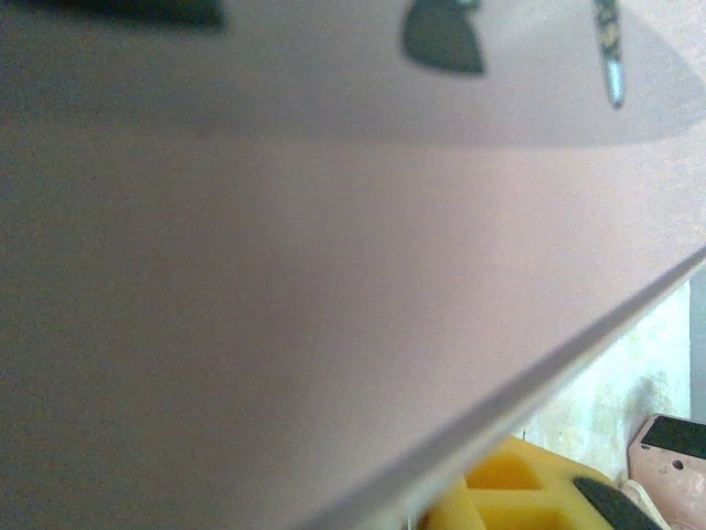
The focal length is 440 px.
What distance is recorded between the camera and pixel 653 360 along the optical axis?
1.078ft

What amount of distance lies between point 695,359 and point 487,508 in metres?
0.54

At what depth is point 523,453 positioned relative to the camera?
70 mm

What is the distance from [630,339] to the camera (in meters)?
0.29

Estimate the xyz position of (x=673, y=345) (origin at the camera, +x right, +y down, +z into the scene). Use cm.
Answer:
(28.1, 6.5, 36.8)

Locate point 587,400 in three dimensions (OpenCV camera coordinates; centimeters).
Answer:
(13.7, 7.4, 24.3)

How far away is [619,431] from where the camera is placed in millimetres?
276

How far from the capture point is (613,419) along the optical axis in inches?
10.67

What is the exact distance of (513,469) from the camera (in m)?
0.07

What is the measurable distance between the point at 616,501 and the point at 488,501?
0.057ft

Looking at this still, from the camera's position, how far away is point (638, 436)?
0.951 feet

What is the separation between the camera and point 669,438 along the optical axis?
0.28 metres

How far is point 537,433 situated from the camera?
20.2 centimetres

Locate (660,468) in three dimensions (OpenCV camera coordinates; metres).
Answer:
(0.198, 0.126, 0.270)

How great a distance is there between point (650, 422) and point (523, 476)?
0.31 metres
